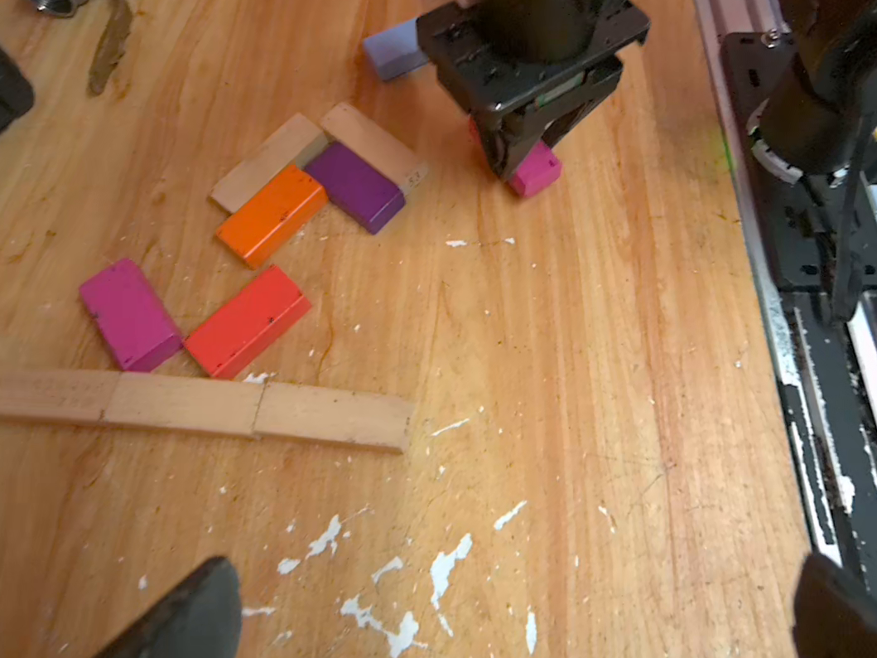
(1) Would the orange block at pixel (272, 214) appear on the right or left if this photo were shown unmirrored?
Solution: Left.
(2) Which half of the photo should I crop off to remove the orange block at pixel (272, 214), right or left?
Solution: Left.
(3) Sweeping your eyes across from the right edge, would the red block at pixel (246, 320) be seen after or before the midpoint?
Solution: After.
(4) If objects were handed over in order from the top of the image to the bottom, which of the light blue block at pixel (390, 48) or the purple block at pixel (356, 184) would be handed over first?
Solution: The light blue block.
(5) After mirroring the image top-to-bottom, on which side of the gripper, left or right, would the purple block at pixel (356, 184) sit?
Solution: Left.
